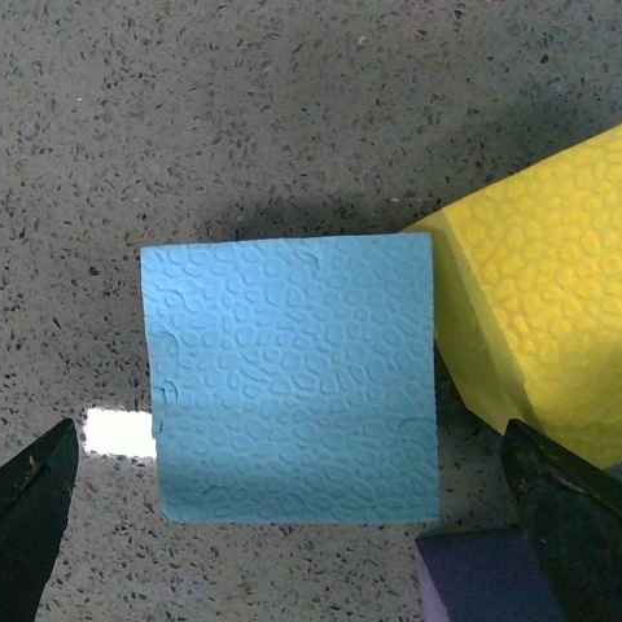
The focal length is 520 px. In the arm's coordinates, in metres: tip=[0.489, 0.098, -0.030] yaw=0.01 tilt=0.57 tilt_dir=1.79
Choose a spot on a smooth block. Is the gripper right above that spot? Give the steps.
Smooth block: pixel (290, 346)
Going straight down, the gripper lands at: (279, 430)
Gap right in the image ~ 0.002 m
Gap up in the image ~ 0.017 m
Image right, in the arm's axes = (cos(yaw), sin(yaw)) = (cos(0.01), sin(0.01)) = (1.000, 0.010)
Image up, in the arm's axes = (-sin(yaw), cos(yaw)) = (-0.010, 1.000)
Move = gap right * image right + gap up * image up = 0.002 * (1.000, 0.010) + 0.017 * (-0.010, 1.000) = (0.002, 0.017) m
Goal = tip + move = (0.489, 0.098) + (0.002, 0.017) = (0.491, 0.115) m
Distance to move = sqrt(0.002**2 + 0.017**2) = 0.017 m
Lined up (within 0.02 m)? 0.017 < 0.02, so yes
